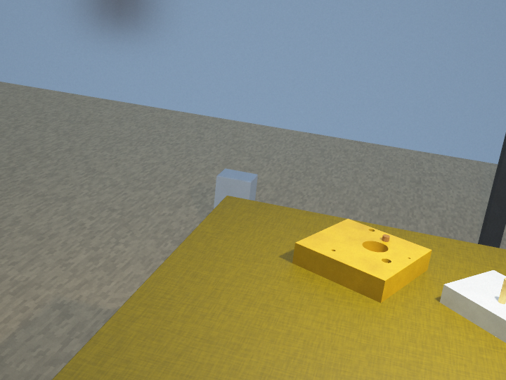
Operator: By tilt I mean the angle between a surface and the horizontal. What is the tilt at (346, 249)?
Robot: 0 deg.
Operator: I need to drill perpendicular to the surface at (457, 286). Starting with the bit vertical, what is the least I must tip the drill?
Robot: 0 deg.
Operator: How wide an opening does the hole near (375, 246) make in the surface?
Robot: 5 centimeters.
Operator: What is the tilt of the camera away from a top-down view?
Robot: 70 deg.
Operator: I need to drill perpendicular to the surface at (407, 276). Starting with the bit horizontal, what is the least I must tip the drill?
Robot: 0 deg.
